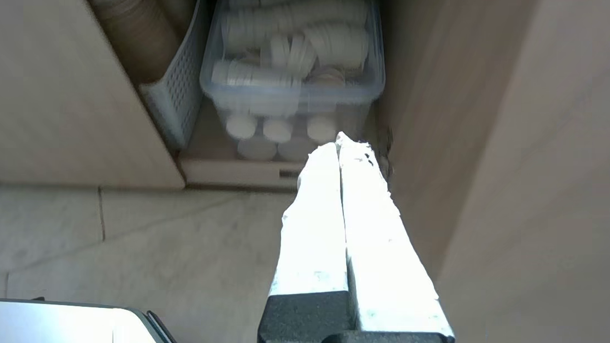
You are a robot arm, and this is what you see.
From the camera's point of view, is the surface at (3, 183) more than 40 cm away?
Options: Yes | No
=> Yes
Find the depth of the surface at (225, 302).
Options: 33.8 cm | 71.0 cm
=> 71.0 cm
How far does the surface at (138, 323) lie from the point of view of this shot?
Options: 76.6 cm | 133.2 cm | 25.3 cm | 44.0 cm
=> 44.0 cm
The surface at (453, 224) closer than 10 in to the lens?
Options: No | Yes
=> No
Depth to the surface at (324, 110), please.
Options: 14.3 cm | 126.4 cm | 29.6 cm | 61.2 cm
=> 61.2 cm
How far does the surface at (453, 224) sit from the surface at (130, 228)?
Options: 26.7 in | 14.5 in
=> 26.7 in
